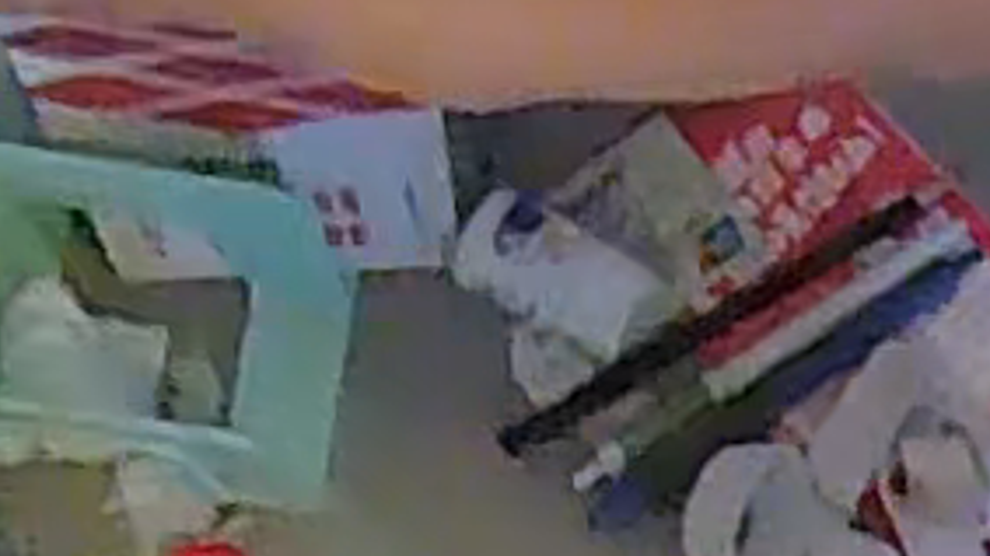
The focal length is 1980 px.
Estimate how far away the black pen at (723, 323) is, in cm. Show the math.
Opposite edges: (499, 447), (920, 199)
Real span across the line of sight ≈ 14.4 cm
Span in the image = √((920 - 499)² + (447 - 199)²) = 489 px
Depth = focal length × real span / span in the image = 1980 × 14.4 / 489 = 58.3 cm
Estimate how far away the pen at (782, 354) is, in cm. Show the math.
Opposite edges: (592, 499), (963, 222)
Real span across the line of sight ≈ 13.5 cm
Span in the image = √((963 - 592)² + (499 - 222)²) = 463 px
Depth = focal length × real span / span in the image = 1980 × 13.5 / 463 = 57.7 cm
